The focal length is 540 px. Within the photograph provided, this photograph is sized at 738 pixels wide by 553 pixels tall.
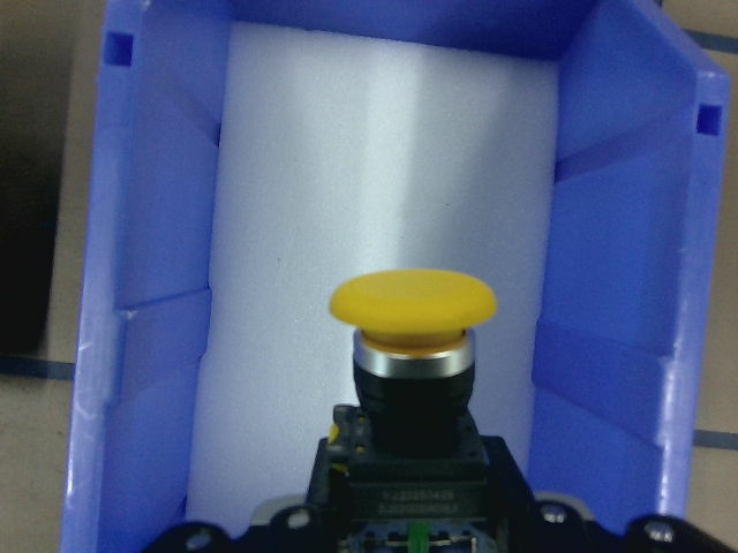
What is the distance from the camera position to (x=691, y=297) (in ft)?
0.605

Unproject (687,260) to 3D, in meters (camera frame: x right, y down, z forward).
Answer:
(0.109, -0.005, 0.184)

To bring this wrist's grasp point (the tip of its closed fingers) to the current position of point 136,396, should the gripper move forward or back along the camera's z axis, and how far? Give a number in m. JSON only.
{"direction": "forward", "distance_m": 0.030}

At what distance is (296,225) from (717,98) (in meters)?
0.189

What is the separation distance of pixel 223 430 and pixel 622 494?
18.8 centimetres

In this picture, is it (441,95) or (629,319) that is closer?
(629,319)

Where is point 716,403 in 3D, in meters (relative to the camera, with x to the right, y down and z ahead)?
(0.209, 0.077, 0.324)

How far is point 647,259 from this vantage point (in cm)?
20.4

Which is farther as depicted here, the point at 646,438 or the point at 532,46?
the point at 532,46

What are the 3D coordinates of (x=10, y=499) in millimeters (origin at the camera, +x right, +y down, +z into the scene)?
(-202, 125, 298)

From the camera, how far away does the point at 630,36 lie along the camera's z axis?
223 millimetres

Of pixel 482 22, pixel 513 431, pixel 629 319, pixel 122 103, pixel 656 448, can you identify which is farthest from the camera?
pixel 513 431

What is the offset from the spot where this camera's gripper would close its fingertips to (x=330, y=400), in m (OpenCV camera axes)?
(-0.033, 0.008, 0.123)

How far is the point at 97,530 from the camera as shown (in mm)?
169

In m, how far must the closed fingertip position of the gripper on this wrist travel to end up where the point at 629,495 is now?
0.101

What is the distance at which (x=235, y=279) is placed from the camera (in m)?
0.278

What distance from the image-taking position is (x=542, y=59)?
11.31 inches

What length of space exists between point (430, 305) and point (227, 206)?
0.176m

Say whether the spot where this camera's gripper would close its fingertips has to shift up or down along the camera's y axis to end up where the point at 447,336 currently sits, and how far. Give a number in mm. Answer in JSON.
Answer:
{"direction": "up", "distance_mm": 42}

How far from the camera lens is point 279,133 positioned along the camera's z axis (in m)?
0.280

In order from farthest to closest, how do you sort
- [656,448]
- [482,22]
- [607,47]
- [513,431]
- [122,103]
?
1. [513,431]
2. [482,22]
3. [607,47]
4. [656,448]
5. [122,103]

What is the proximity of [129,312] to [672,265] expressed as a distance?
187 mm

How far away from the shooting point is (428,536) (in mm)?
130

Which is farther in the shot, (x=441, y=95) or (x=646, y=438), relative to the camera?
(x=441, y=95)

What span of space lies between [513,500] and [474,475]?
1.2 cm

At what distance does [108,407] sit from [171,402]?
6.5cm

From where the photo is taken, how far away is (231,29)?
0.901ft
